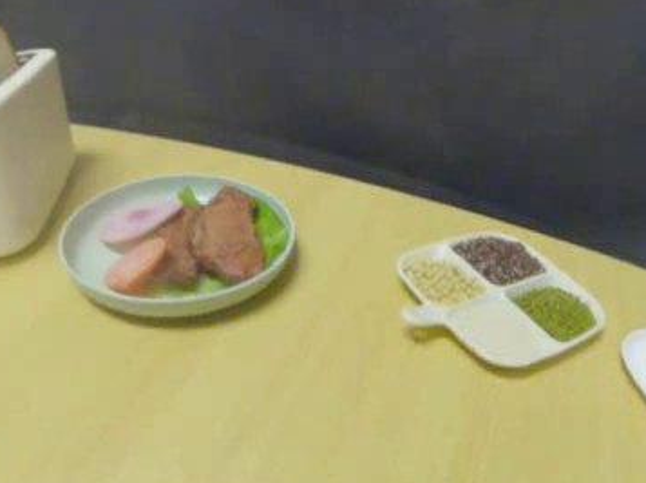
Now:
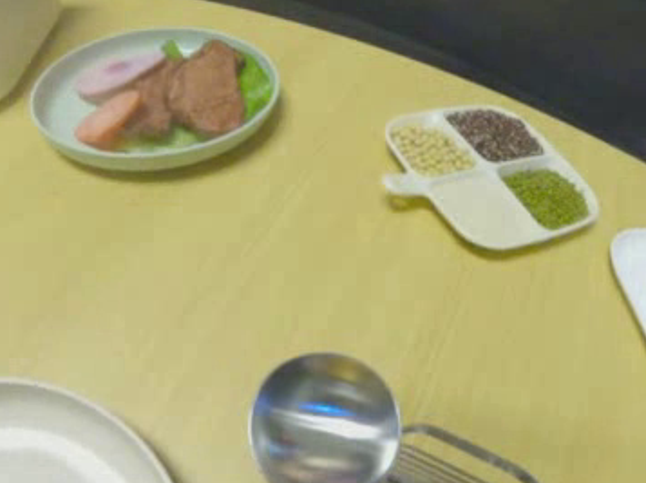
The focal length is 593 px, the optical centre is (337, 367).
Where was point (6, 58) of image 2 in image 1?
[32, 201]
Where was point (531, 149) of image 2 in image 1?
[534, 269]
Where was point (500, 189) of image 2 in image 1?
[511, 310]
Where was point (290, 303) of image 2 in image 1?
[329, 435]
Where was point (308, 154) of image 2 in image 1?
[328, 295]
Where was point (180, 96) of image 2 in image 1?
[202, 243]
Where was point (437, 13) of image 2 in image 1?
[427, 148]
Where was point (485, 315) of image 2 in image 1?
[515, 427]
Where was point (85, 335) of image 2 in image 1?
[134, 470]
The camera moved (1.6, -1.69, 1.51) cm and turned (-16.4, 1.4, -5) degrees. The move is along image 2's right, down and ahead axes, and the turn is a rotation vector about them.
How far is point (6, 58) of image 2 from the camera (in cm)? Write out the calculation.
Same point in image 1: (32, 201)
Lens distortion: too large to triangulate
Depth ≈ 39.6 cm
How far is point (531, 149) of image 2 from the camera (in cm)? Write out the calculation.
Same point in image 1: (534, 269)
Lens distortion: too large to triangulate
Depth ≈ 46.7 cm
